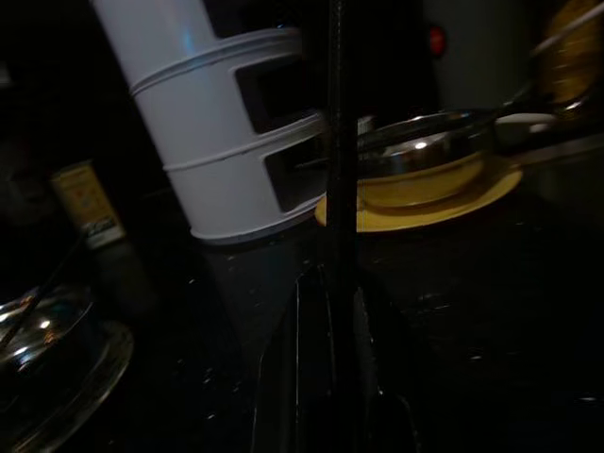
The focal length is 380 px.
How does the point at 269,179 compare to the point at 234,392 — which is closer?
the point at 234,392

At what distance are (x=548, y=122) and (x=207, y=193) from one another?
42.1 cm

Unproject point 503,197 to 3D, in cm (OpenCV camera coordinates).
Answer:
(19.3, -2.1, 36.0)

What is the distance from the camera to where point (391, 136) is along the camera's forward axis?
1.260ft

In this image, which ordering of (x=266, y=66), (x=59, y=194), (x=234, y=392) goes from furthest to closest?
(x=59, y=194)
(x=266, y=66)
(x=234, y=392)

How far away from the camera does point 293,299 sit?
0.085 metres

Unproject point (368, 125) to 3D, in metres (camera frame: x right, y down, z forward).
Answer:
(0.098, -0.138, 0.552)

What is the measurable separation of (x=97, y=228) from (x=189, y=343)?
46.8 cm

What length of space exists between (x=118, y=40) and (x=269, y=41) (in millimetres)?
170

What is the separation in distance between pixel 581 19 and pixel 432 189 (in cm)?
32.9

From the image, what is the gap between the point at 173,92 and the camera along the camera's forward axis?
420mm

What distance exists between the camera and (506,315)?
0.701ft

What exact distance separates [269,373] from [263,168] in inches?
15.16

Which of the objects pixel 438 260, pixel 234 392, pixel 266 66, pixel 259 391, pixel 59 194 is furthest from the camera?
pixel 59 194

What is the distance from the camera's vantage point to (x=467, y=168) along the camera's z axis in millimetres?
349

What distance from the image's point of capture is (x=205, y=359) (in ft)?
0.840

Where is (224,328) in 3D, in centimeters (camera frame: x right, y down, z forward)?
(-5.9, 8.3, 28.9)

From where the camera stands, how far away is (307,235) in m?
0.424

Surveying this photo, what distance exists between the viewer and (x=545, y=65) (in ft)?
1.717

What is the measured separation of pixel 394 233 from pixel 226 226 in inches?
8.11

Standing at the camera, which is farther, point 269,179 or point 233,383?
point 269,179

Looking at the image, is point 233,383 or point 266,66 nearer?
point 233,383

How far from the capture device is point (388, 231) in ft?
1.165
